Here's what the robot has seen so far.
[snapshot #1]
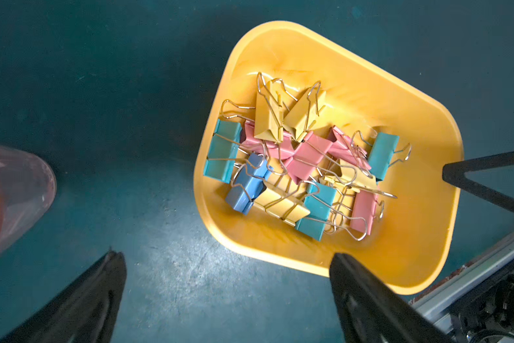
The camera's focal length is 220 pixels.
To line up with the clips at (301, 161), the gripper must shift right.
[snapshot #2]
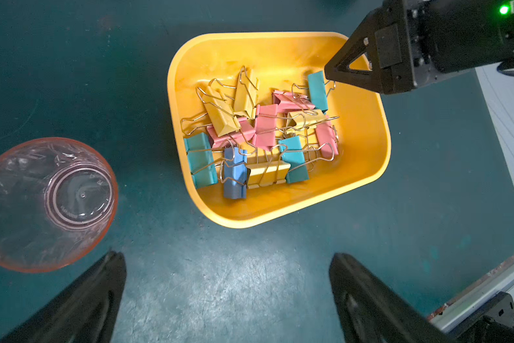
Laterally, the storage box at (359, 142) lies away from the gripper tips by 169 millimetres right.
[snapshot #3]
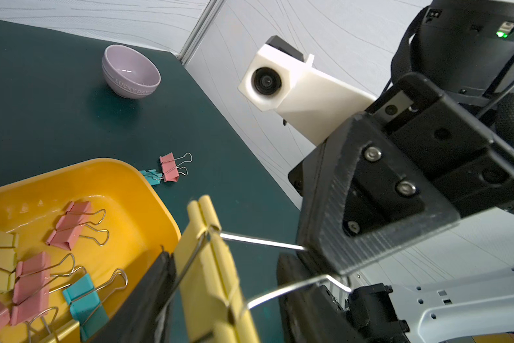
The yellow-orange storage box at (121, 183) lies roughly 248 millimetres from the fingertips.
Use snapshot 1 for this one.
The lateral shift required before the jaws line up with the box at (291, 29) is 48 millimetres right.
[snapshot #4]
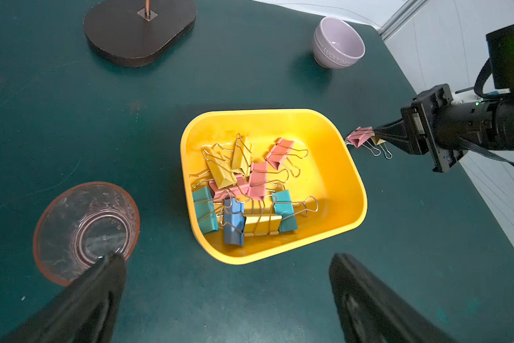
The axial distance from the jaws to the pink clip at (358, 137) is 309 millimetres.
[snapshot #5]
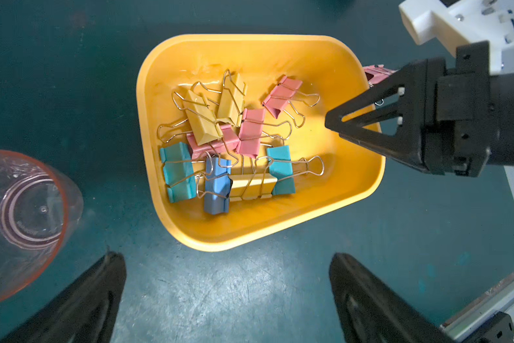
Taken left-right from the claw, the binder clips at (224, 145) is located 4 millimetres left.
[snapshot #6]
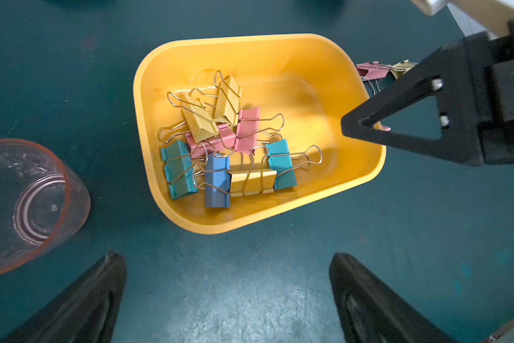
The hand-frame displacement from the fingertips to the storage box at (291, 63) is 80 millimetres right, 45 millimetres up and 227 millimetres forward.
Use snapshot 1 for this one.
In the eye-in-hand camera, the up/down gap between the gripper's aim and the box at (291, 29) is 83 millimetres up.
